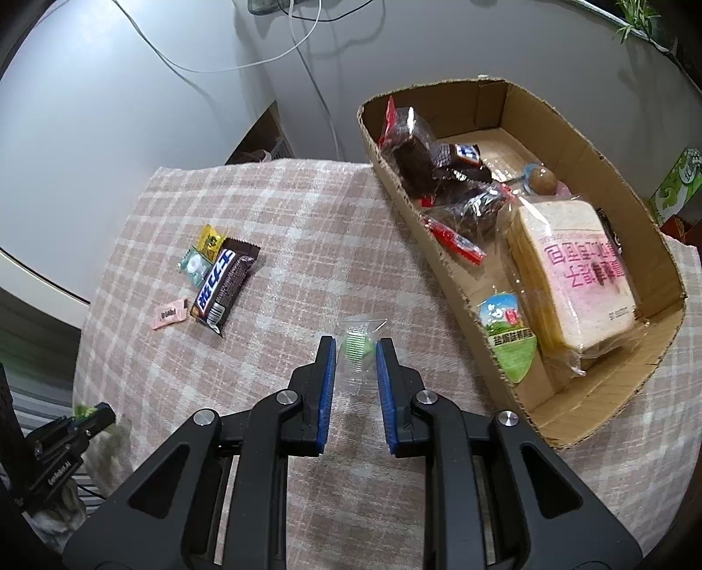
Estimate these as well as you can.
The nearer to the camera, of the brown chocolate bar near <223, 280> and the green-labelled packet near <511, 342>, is the green-labelled packet.
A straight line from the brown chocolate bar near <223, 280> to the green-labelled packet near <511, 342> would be 19.7cm long.
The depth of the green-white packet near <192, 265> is 22.2cm.
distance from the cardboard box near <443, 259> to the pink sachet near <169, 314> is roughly 23.5cm
